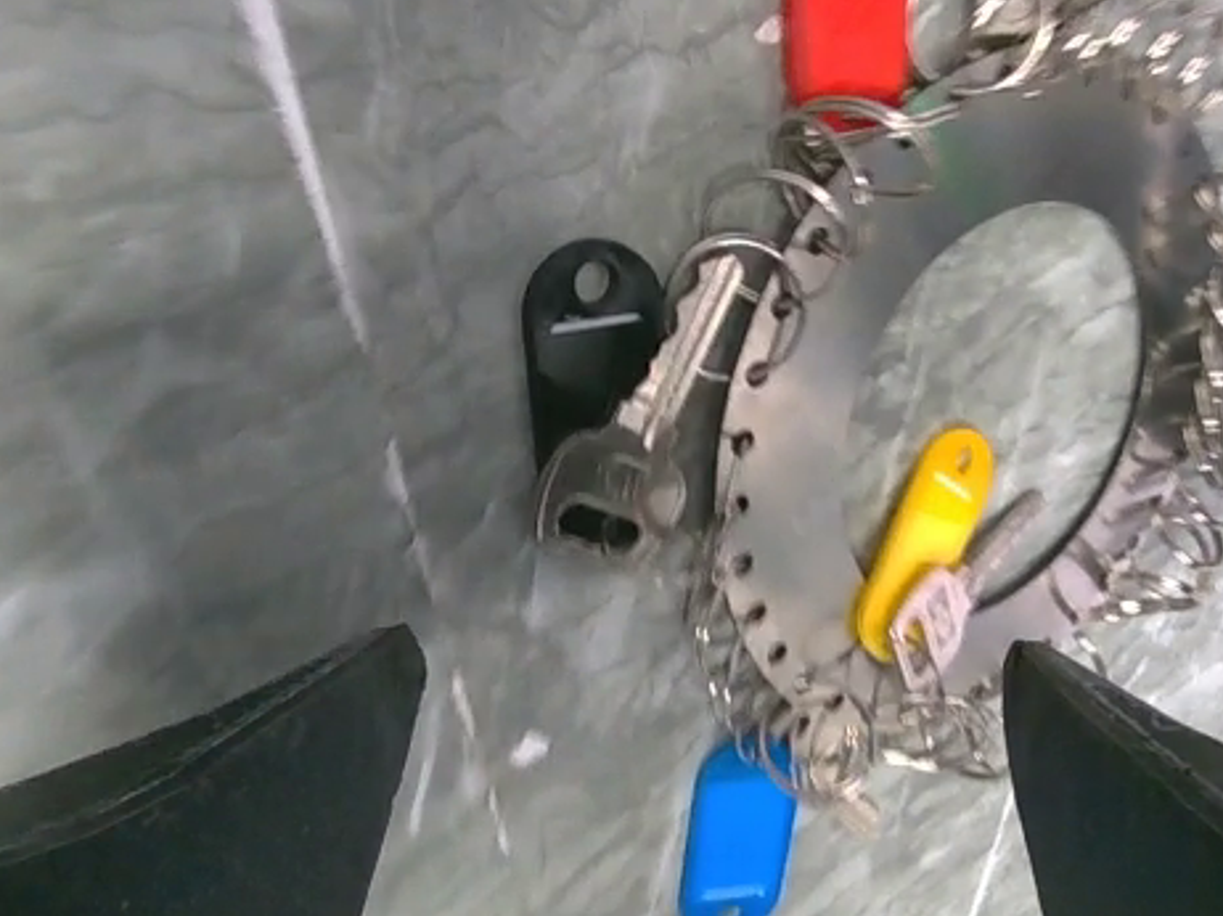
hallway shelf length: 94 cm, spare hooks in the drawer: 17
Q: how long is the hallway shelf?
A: 94 cm
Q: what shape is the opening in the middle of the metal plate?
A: it looks like an oval from this angle.
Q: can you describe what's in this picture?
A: a metal plate edged with small rings lies on a grey-green marbled surface, along with keys and red, black, yellow and blue tags, and two dark gripper fingers show at the bottom.
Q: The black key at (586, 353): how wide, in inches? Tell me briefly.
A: Looks like 0.8 inches.
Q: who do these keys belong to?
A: i can't tell who owns them just from the photo.
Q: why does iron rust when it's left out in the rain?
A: the iron reacts with oxygen and water to form iron oxide, which is rust.
